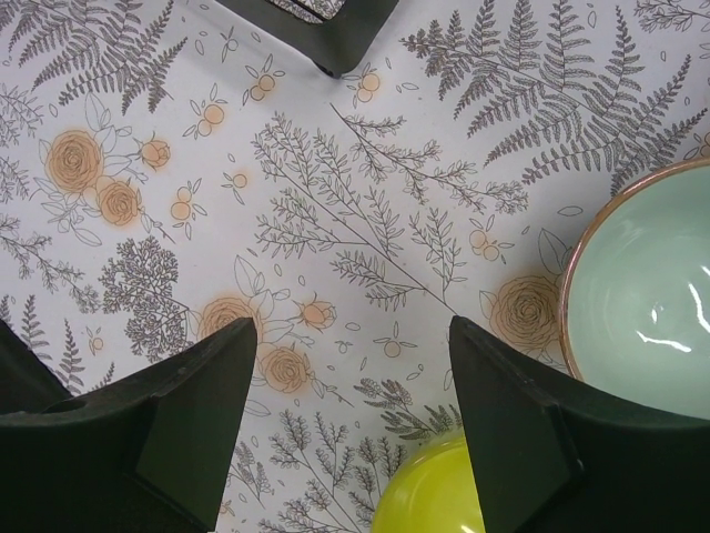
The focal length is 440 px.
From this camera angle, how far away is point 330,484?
0.254 m

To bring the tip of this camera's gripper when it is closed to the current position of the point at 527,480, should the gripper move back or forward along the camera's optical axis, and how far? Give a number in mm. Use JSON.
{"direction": "back", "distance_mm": 67}

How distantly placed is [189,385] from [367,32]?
0.623ft

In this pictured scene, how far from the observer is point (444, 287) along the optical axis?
0.783 ft

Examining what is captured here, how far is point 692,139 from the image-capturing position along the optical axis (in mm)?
217

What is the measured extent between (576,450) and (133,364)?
271 mm

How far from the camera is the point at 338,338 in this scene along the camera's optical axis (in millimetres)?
249

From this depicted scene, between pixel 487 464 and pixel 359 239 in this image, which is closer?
pixel 487 464

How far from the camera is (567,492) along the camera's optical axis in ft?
0.219

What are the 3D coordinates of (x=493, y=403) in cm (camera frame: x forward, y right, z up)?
(10.3, 3.3, -3.1)

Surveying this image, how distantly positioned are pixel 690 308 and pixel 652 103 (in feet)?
0.341

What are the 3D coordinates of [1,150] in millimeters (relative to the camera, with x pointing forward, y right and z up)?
(280, -230, 79)

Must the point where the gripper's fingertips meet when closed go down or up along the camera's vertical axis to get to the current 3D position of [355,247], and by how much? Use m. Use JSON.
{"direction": "up", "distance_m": 0.033}

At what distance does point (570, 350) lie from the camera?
16.9 cm

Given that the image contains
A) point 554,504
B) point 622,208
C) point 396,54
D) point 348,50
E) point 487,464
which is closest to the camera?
point 554,504

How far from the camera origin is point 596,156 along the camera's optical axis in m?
0.224

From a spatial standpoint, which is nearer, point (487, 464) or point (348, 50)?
point (487, 464)

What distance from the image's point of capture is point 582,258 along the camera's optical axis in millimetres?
172

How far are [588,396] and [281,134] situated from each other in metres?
0.216

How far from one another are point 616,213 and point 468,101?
10.2 cm

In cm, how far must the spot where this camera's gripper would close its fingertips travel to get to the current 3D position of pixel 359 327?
9.9

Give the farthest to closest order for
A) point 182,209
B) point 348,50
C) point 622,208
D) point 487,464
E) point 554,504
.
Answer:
point 182,209 > point 348,50 > point 622,208 > point 487,464 > point 554,504

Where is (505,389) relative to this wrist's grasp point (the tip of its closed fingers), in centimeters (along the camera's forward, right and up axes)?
(-5.5, 3.4, -0.6)

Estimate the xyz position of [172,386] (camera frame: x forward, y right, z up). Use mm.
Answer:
(85, -36, -23)

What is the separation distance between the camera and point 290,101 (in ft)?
0.816

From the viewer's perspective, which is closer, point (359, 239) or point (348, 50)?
point (348, 50)

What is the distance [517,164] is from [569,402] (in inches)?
7.07
